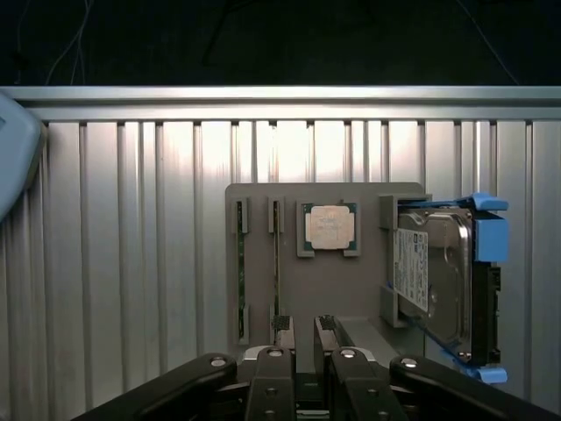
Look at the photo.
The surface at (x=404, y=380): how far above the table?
About 27.2 centimetres
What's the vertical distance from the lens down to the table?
About 36.6 centimetres
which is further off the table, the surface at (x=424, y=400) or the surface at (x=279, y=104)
The surface at (x=424, y=400)
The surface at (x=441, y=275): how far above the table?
About 12.6 centimetres
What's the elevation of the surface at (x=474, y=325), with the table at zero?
About 15.4 centimetres
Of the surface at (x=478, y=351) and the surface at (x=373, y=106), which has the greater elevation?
The surface at (x=478, y=351)
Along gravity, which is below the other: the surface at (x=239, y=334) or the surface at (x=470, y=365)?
The surface at (x=239, y=334)
